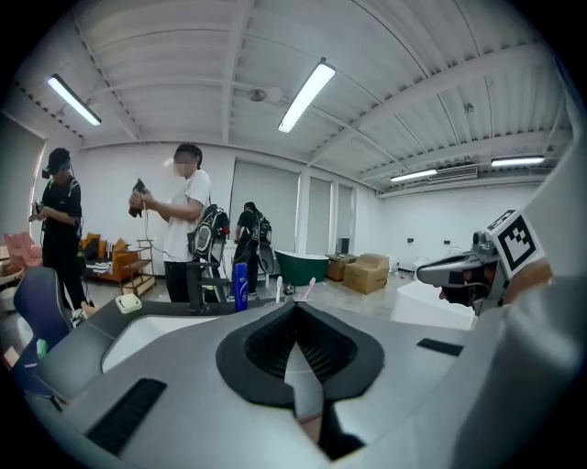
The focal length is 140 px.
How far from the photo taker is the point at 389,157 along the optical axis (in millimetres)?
2623

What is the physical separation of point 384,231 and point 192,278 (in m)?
5.443

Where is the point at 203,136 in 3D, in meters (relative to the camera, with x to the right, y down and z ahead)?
(-1.795, -1.897, 2.078)

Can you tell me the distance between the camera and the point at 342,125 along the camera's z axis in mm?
1965

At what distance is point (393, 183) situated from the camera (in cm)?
403.9

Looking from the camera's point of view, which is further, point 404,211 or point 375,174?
point 404,211

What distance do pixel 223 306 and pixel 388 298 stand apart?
264.7 centimetres

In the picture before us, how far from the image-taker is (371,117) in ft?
4.970

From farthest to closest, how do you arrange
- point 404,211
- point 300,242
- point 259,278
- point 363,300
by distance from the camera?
1. point 404,211
2. point 300,242
3. point 259,278
4. point 363,300

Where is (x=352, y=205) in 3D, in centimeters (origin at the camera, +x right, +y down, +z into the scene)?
(178.2, -87.7, 406.7)

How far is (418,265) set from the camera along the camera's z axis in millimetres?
2924

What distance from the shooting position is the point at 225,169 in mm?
2510

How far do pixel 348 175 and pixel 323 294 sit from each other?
3.169 meters

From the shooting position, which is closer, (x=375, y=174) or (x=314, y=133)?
(x=314, y=133)

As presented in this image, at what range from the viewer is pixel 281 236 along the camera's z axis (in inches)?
124.77

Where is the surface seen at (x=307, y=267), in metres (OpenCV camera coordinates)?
(0.240, 0.656, 2.596)

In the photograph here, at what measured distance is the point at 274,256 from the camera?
9.140ft

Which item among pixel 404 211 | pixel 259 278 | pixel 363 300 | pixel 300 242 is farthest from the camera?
pixel 404 211

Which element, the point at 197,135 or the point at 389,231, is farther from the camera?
the point at 389,231

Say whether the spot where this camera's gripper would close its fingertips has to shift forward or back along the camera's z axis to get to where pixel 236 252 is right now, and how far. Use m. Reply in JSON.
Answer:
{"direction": "forward", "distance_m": 1.834}

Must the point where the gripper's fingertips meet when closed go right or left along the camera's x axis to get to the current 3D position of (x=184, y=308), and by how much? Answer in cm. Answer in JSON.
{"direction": "left", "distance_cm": 42.9}

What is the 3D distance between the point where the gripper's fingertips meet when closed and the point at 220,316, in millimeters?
473

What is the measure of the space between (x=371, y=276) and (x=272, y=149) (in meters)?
3.231

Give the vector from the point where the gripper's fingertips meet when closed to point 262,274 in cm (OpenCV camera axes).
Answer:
(-59.1, 67.9, 229.1)

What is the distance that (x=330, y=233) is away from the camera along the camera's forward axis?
12.069 ft

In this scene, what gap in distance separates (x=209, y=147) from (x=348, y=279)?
12.943 ft

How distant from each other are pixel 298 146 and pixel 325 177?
1.150 m
